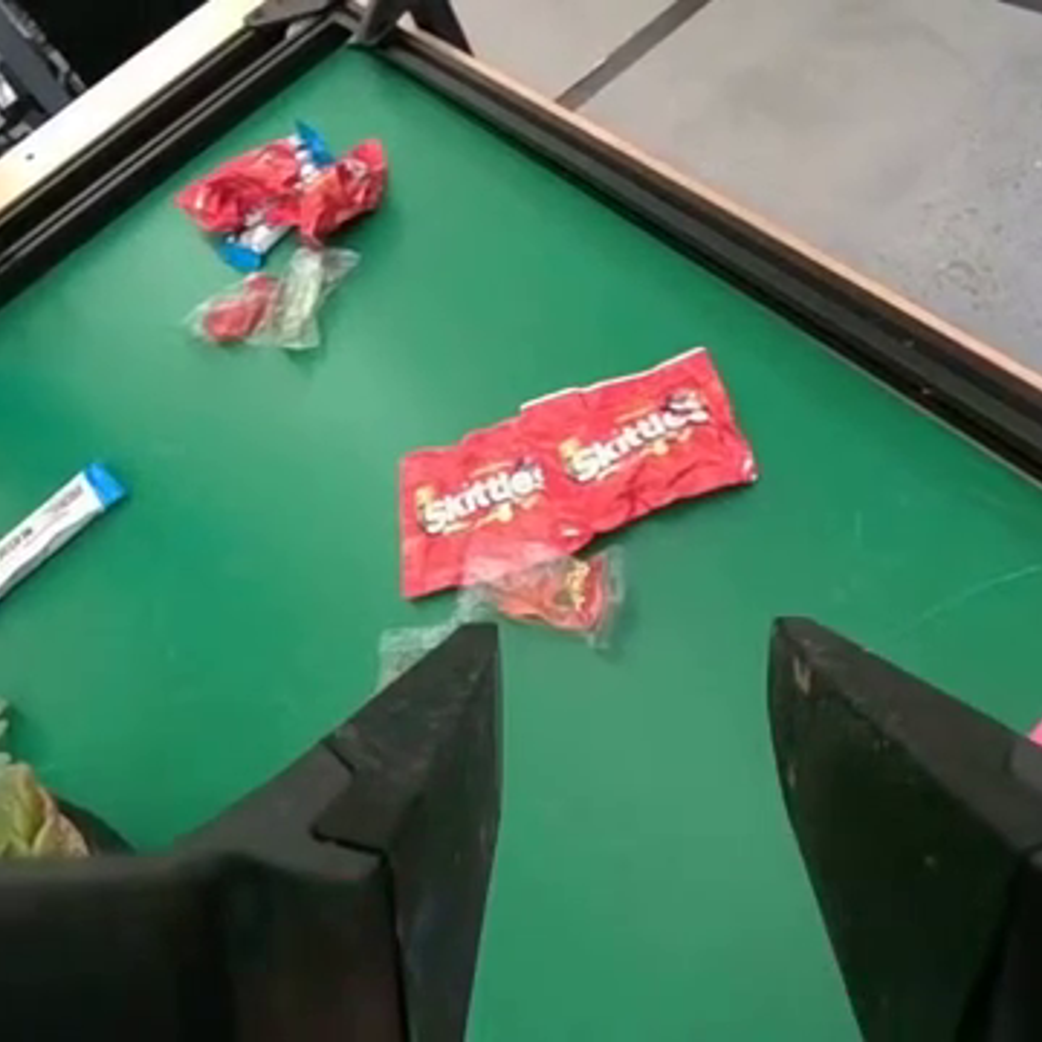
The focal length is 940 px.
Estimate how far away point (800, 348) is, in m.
0.39
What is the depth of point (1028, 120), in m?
1.50
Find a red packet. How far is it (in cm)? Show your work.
Location: (644, 432)
Opposite edges: (563, 469), (732, 409)
Size in the image = sqrt((732 - 563)^2 + (469 - 409)^2) = 179 px
Real size: about 7.2 cm
Distance = focal length * real size / size in the image = 940 * 7.2 / 179 = 37.8 cm
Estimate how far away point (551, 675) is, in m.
0.35
